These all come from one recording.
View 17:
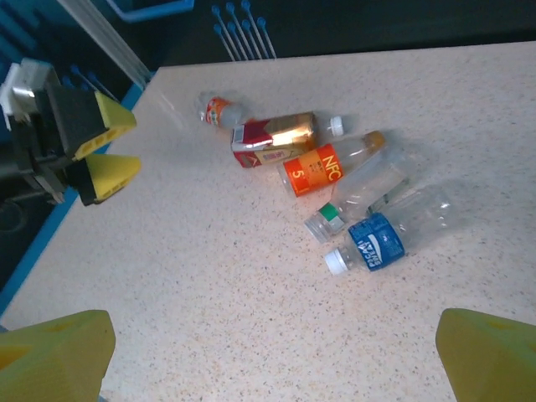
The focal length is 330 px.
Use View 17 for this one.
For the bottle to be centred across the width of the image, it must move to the left.
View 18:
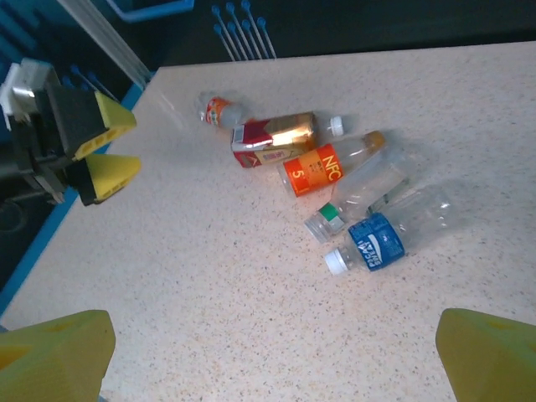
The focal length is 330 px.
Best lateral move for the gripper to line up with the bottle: right.
